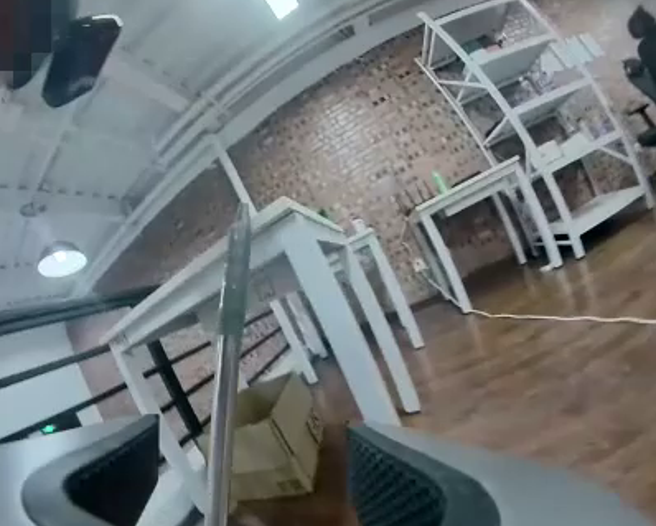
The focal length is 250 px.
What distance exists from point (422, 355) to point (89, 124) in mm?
3145

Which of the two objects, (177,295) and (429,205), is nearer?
(177,295)

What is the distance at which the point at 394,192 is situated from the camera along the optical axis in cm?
215.7

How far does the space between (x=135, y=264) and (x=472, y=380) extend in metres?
3.650

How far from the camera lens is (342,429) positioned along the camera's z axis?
2.942 ft

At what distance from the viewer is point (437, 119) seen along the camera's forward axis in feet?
6.809

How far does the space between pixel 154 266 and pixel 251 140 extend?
1.926 metres

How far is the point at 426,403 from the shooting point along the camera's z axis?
0.870 metres

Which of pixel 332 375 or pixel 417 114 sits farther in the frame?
pixel 417 114

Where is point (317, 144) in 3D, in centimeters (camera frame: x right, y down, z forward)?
(-6.0, -108.1, 225.8)

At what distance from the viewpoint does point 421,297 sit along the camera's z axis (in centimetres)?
213.1

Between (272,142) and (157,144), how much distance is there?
1170 mm

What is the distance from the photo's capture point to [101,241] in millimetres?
2913

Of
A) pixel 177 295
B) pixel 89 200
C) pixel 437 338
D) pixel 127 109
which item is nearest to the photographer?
pixel 177 295

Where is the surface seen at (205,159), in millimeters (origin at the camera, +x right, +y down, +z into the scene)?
(-1252, -1173, 2427)

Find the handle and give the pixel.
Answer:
(226, 380)

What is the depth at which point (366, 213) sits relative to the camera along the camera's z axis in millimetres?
2203

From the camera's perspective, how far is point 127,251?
2750 millimetres
